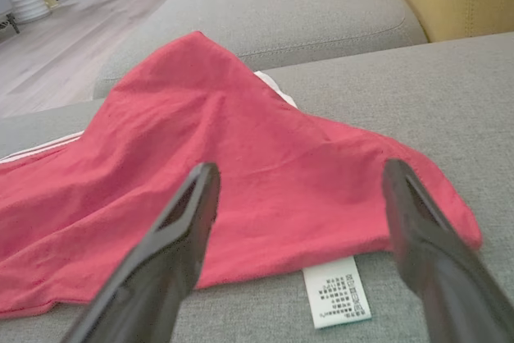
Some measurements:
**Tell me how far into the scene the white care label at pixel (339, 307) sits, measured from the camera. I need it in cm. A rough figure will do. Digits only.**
18

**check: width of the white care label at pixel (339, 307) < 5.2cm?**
yes

